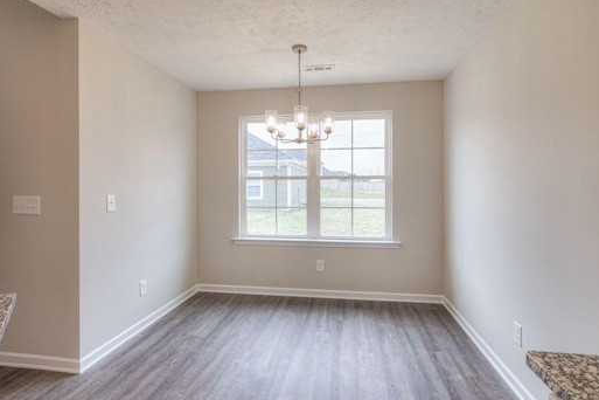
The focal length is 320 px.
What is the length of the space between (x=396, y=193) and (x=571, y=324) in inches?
86.1

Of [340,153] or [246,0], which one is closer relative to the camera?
[246,0]

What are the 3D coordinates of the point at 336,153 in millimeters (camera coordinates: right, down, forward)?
(444, -553, 3787)

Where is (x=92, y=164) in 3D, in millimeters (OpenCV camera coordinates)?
(-1488, -258, 2280)

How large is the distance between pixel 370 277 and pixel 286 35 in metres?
2.64

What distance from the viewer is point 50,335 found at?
7.32ft

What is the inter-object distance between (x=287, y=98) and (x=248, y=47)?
45.2 inches

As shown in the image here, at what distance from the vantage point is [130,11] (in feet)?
6.83

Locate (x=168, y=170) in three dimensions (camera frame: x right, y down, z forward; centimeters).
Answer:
(-137, -31, 332)

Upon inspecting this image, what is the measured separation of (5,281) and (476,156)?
3.66 m

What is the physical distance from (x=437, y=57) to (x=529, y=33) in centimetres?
112

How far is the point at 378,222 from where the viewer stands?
3.73m

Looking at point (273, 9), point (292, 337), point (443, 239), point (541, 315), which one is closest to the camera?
point (541, 315)

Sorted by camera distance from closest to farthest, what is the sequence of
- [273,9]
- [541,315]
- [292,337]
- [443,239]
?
[541,315], [273,9], [292,337], [443,239]

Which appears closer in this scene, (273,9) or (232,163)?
(273,9)

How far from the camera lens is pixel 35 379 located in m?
2.13

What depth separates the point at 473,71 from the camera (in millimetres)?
2643

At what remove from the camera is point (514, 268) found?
2035 millimetres

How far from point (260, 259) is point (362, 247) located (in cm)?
121

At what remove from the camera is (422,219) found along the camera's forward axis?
3.58m

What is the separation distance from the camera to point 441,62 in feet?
9.79

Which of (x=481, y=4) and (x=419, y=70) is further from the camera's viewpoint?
(x=419, y=70)

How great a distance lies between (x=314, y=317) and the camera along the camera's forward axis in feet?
10.4
